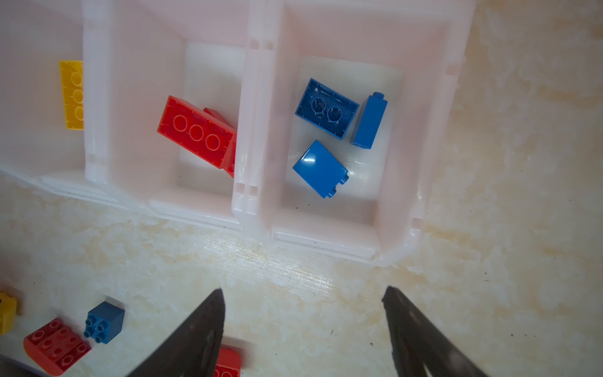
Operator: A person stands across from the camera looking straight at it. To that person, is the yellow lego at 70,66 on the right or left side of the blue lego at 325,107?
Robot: right
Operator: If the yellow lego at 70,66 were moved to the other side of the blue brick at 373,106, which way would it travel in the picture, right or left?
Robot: right
